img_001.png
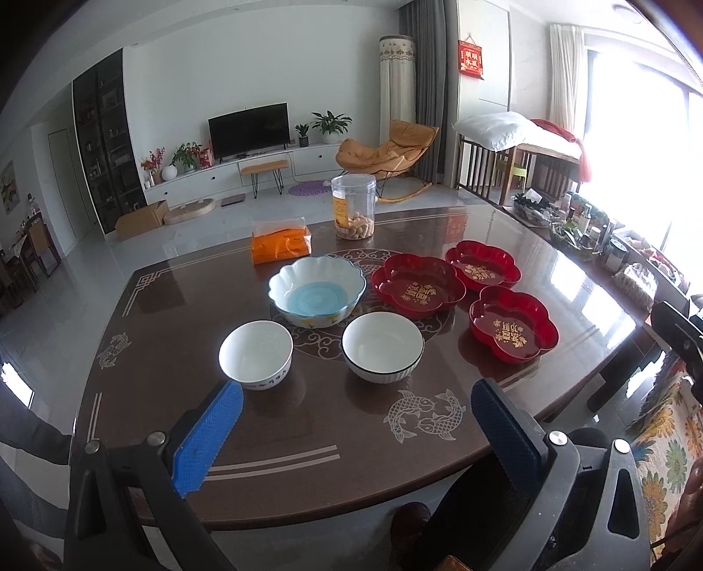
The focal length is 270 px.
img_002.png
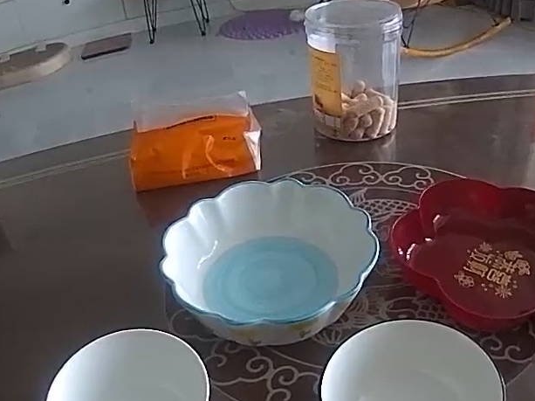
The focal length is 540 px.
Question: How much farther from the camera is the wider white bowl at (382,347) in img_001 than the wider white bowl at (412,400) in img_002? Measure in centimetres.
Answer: 6 centimeters

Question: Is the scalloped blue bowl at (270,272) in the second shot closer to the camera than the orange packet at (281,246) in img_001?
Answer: yes

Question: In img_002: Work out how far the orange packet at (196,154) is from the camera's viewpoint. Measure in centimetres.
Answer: 58 centimeters

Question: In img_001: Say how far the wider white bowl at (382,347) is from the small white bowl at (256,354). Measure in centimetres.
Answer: 19 centimeters

